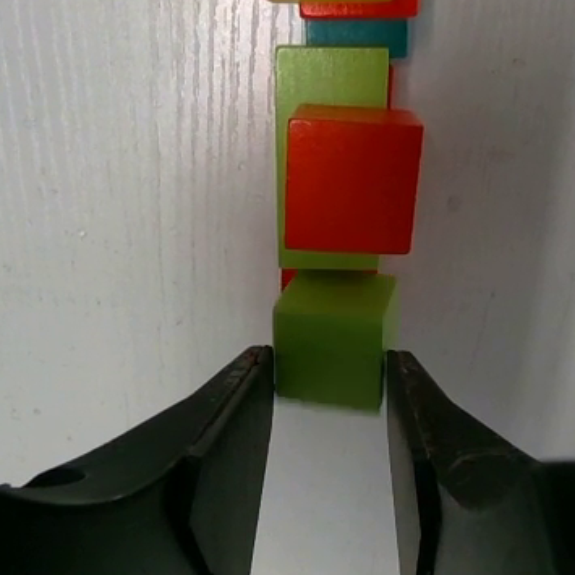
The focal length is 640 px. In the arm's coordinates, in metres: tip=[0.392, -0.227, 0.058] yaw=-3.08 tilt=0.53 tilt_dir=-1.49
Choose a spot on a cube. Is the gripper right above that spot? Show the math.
Cube: at (331, 337)
Spot straight below the gripper: (327, 364)
Error right in the picture ≈ 0.002 m
Error up in the picture ≈ 0.012 m
Picture right, in the arm's axes = (cos(yaw), sin(yaw)) = (cos(-3.08), sin(-3.08)) = (-0.998, -0.062)
Picture up, in the arm's axes = (-sin(yaw), cos(yaw)) = (0.062, -0.998)
Move = error right × picture right + error up × picture up = 0.002 × (-0.998, -0.062) + 0.012 × (0.062, -0.998) = (-0.001, -0.012) m
Target = tip + move = (0.392, -0.227) + (-0.001, -0.012) = (0.391, -0.239) m
Distance to move = √((-0.001)² + (-0.012)²) = 0.012 m
Lined up (within 0.02 m)? 0.012 < 0.02, so yes
